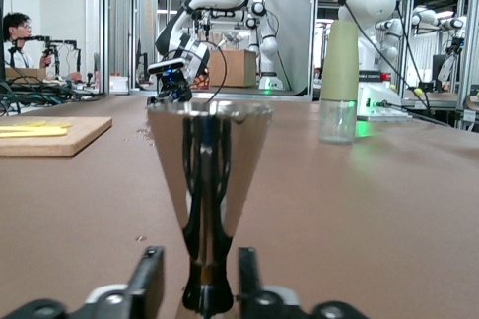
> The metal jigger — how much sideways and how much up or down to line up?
right by 0.2 inches / up by 2.3 inches
